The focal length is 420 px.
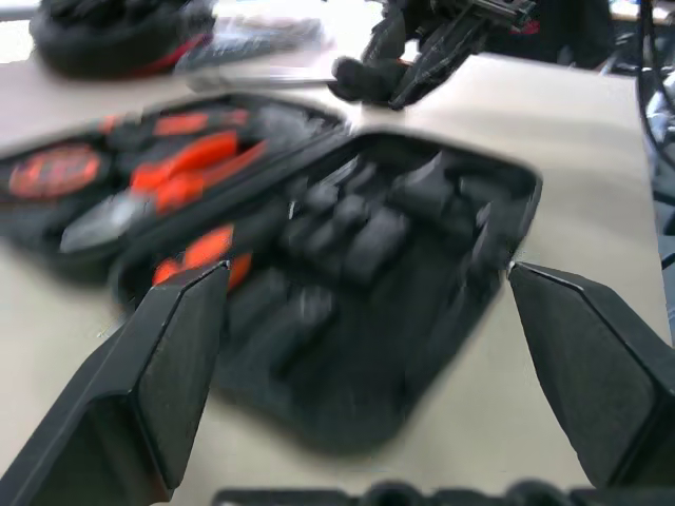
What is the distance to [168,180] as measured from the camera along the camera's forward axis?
24.2cm

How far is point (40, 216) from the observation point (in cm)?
21.2

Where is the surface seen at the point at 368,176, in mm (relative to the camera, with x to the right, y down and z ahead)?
(21, -51, 274)

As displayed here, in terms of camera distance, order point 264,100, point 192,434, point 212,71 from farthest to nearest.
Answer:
point 212,71 > point 264,100 > point 192,434

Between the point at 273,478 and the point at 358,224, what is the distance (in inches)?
5.18

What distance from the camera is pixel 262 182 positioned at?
241mm

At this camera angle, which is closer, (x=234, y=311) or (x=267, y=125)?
(x=234, y=311)

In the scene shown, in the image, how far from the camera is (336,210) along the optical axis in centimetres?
23.1

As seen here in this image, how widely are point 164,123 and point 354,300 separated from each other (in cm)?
20.8

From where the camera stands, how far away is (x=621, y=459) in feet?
0.212

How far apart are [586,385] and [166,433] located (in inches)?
2.85

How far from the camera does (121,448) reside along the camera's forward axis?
6.0 centimetres

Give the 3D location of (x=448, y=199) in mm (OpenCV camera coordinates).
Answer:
(68, -33, 250)

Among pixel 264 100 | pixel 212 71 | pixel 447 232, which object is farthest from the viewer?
pixel 212 71

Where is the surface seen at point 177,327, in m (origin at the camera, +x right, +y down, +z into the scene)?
(-0.027, 0.013, 0.071)

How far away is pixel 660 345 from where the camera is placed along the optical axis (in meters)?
0.065

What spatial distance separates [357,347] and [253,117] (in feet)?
0.776

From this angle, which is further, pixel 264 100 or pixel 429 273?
pixel 264 100

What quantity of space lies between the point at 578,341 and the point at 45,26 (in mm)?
590

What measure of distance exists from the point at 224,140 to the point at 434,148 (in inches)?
5.92

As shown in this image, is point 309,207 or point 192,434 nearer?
point 192,434

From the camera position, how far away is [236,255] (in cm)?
19.8

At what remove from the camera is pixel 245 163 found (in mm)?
260
